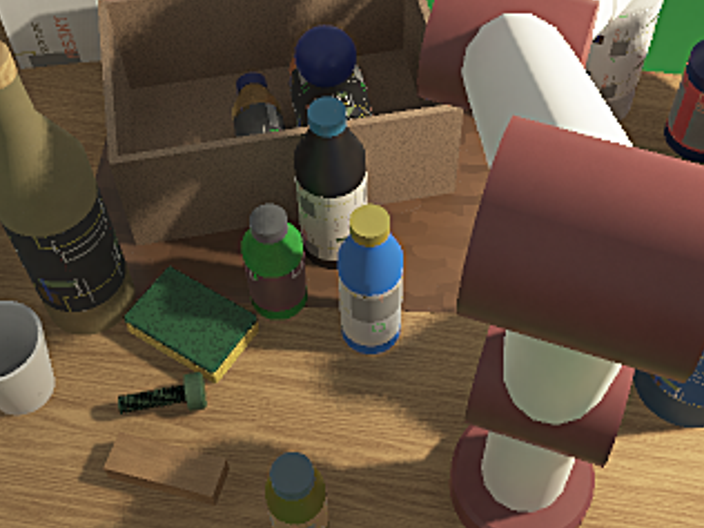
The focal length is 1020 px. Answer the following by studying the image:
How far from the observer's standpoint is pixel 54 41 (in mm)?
1038

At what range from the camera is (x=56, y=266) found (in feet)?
2.624

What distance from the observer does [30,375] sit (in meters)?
0.803

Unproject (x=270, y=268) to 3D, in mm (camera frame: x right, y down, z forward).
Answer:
(-65, 3, 827)

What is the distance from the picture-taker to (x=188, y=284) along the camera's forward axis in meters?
0.889

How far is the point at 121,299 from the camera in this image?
882 mm

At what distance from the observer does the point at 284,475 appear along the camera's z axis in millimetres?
709

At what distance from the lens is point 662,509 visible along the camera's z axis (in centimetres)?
79.7

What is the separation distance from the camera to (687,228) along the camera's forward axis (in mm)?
354

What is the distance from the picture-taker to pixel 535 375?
512 millimetres
